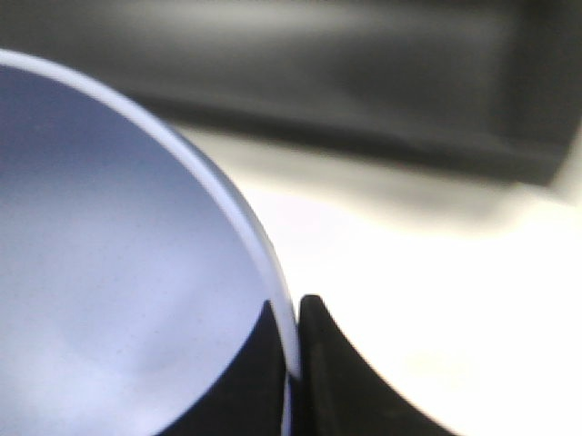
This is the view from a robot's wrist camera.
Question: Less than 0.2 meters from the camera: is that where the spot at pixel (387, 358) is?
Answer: no

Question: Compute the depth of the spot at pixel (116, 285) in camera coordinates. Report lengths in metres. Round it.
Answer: 0.15

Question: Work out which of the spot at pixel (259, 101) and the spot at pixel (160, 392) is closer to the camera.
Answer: spot at pixel (160, 392)

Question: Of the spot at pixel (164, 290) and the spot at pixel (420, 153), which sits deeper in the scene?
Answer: spot at pixel (420, 153)

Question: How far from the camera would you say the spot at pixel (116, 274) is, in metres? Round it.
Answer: 0.14

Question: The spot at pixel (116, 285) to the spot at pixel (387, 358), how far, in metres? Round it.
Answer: 0.30

